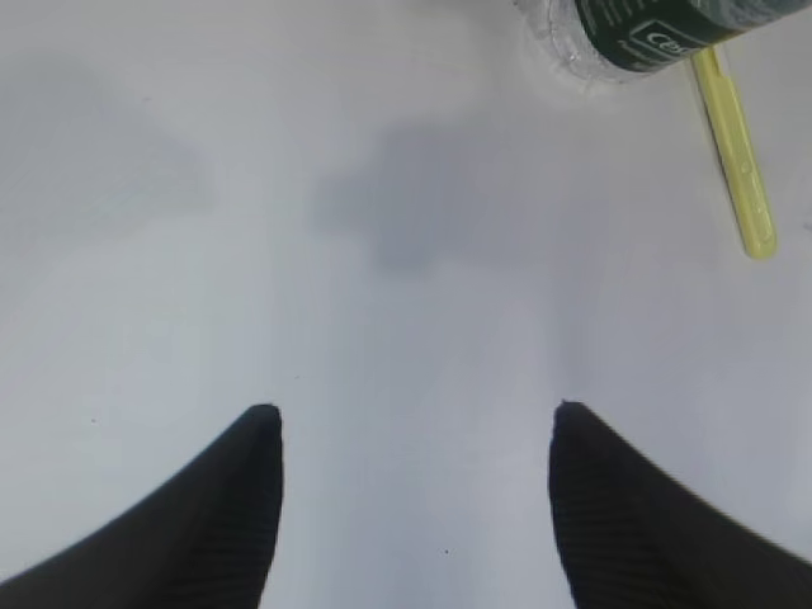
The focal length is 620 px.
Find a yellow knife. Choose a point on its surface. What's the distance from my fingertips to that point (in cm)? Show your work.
Where the fingertips would meet: pixel (418, 448), depth ≈ 12.0 cm
Yellow knife: pixel (735, 152), depth ≈ 29.0 cm
Forward = object depth − fingertip depth = 29.0 − 12.0 = 17.0 cm
Right of the fingertips ≈ 14.9 cm
Down from the fingertips ≈ -9.2 cm
Total distance = √(forward² + right² + down²) = √(17.0² + 14.9² + (-9.2)²) = 24.4 cm
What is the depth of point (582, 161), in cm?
28.0
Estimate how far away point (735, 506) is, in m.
0.309
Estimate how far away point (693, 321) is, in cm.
29.8
